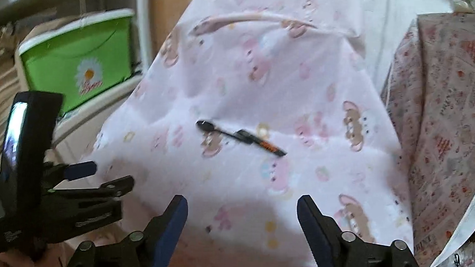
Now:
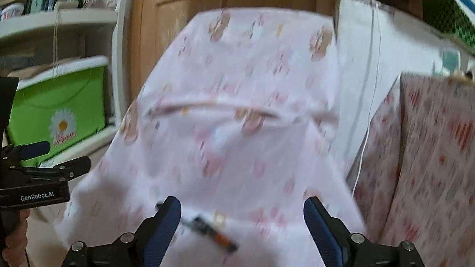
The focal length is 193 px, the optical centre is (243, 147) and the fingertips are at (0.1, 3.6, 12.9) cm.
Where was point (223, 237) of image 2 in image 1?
[270, 144]
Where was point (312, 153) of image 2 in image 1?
[349, 65]
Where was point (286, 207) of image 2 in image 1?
[328, 115]
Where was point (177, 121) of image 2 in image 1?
[223, 34]
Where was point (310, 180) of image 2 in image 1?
[348, 91]
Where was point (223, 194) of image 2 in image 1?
[269, 101]
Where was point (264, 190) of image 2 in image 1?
[309, 95]
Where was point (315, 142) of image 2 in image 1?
[350, 55]
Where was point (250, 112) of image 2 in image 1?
[293, 22]
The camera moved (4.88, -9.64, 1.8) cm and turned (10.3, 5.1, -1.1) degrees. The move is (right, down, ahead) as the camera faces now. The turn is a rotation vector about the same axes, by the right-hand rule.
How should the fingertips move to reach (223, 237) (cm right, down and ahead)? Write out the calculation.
In image 1: (270, 144)
Lens distortion: too large to triangulate
Depth ≈ 29.6 cm
Right of the camera ≈ -3.3 cm
Down from the camera ≈ 15.1 cm
From the fingertips = (right, down, depth) − fingertips = (-3.3, 15.1, 29.6) − (0.1, 3.6, 12.9) = (-3.4, 11.5, 16.7) cm
Between the fingers? no
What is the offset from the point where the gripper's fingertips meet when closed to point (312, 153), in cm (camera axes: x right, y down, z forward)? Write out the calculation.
In image 1: (349, 65)
Lens distortion: too large to triangulate
Depth ≈ 29.7 cm
Right of the camera ≈ 11.3 cm
Down from the camera ≈ 1.1 cm
From the fingertips = (right, down, depth) − fingertips = (11.3, 1.1, 29.7) − (0.1, 3.6, 12.9) = (11.2, -2.5, 16.8) cm
Between the fingers? no
